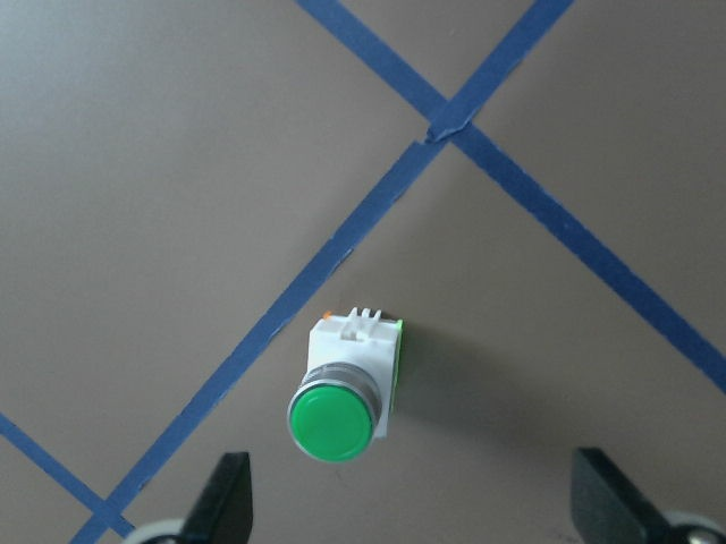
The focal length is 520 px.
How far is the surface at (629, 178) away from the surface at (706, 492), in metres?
0.129
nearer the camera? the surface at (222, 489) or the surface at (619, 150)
surface at (222, 489)
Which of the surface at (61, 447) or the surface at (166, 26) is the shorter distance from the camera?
surface at (166, 26)
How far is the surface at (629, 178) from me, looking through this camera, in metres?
0.186
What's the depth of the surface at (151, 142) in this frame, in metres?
0.209
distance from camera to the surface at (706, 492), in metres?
0.205
